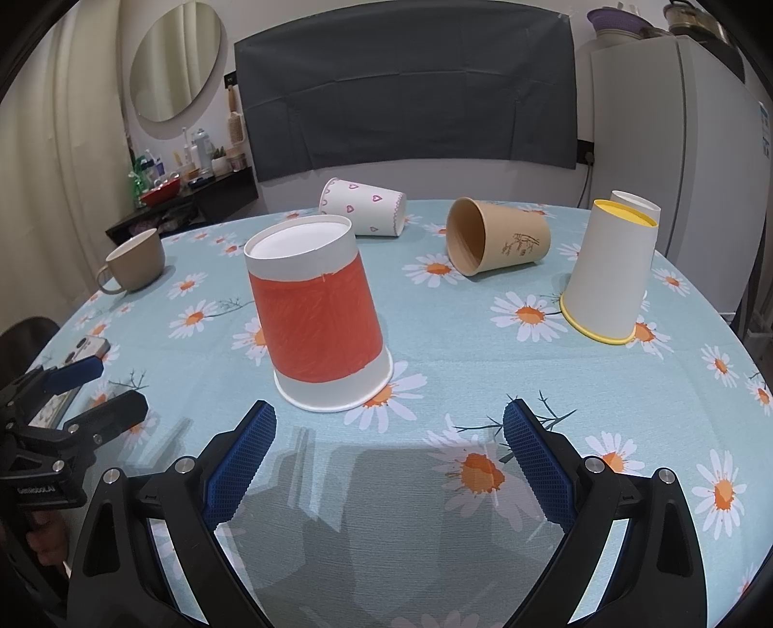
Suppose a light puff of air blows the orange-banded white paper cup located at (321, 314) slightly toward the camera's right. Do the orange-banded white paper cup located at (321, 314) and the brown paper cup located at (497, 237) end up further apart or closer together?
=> closer together
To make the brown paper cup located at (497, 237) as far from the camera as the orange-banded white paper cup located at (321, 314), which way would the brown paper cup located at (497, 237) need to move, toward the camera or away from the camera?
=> toward the camera
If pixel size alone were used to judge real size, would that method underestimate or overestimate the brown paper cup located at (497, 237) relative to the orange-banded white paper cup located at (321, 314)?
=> underestimate
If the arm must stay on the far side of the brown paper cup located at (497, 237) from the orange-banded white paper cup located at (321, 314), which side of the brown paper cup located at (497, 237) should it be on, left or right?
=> right
